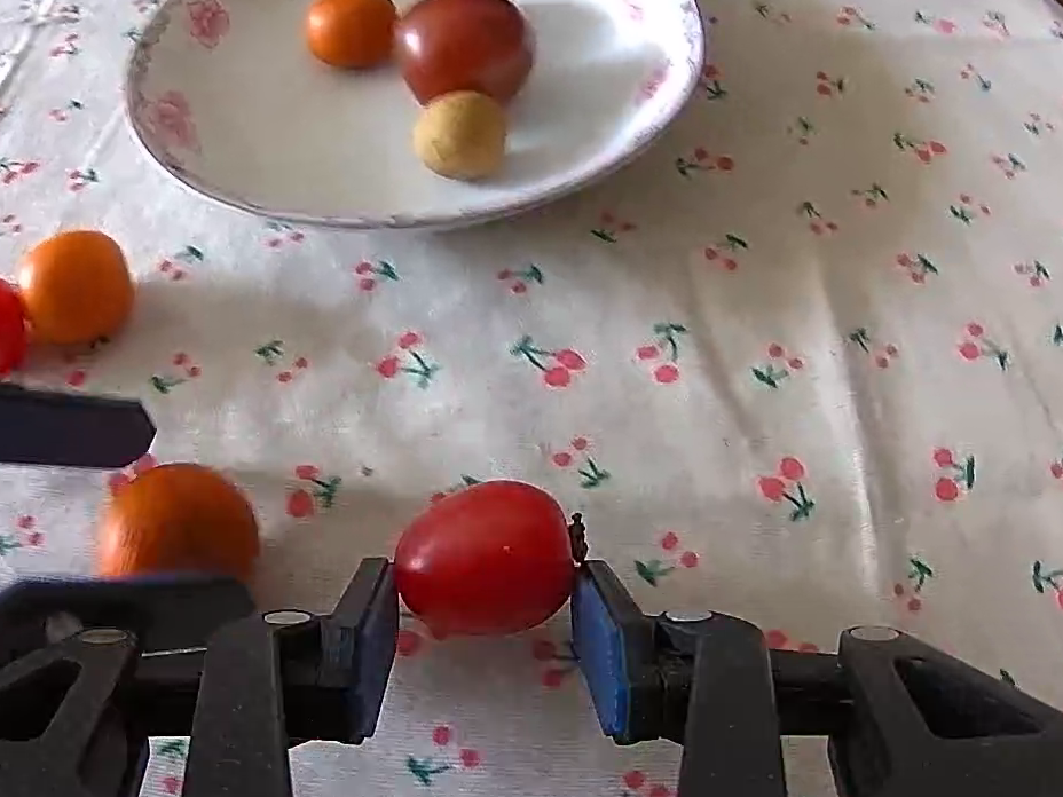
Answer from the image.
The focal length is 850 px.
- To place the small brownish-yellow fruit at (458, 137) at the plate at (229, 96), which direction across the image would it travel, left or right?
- left
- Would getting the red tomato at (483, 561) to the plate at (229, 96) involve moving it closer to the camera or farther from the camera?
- farther
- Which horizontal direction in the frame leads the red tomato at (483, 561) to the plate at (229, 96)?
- left
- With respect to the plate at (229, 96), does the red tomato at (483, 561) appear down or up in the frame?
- down
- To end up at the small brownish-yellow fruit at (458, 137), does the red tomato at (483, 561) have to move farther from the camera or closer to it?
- farther
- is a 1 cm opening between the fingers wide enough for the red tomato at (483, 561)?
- nope
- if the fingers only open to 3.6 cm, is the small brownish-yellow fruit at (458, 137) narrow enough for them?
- yep
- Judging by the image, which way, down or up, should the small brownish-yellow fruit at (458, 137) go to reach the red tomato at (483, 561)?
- down
